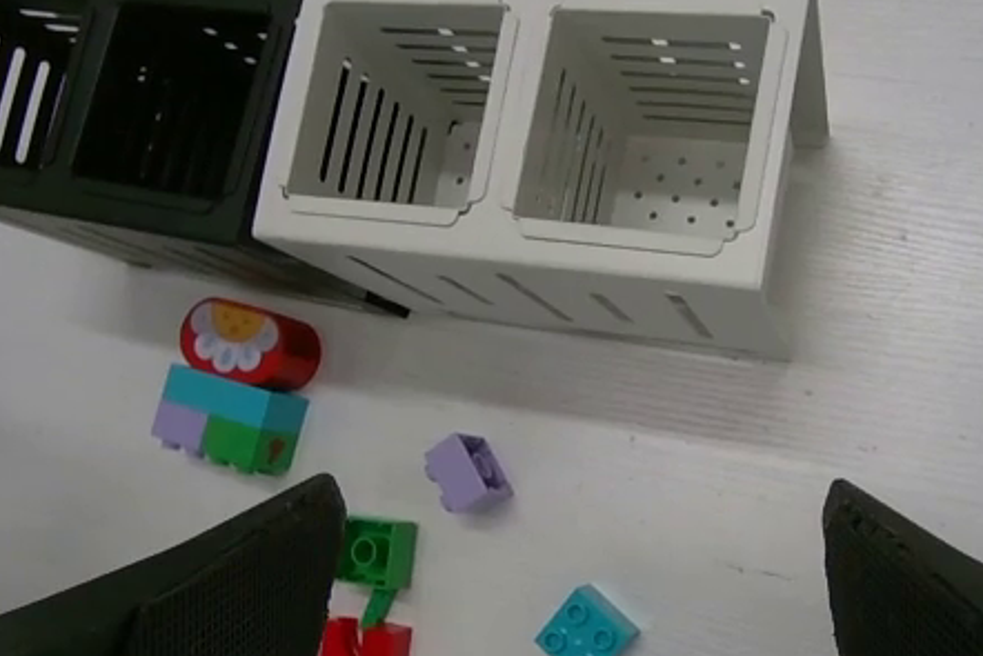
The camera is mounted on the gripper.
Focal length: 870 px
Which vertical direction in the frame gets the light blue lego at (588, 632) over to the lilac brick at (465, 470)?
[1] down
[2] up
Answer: [2]
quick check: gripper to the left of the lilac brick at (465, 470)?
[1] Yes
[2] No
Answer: [2]
